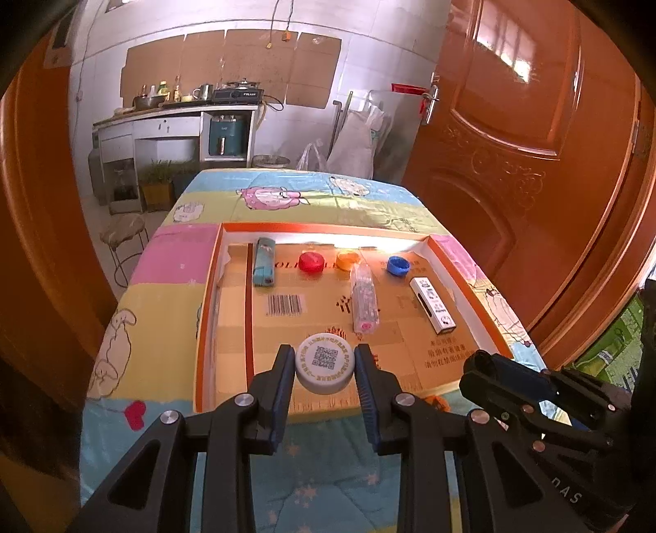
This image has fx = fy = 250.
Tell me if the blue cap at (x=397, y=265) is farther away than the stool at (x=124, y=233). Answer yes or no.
no
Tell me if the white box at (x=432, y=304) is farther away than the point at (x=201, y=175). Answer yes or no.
no
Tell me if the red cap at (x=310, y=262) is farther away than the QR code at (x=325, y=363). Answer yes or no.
yes
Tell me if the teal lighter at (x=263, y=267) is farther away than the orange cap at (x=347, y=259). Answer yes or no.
no
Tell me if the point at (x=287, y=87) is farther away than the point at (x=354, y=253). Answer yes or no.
yes
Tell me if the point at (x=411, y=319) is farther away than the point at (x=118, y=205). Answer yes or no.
no
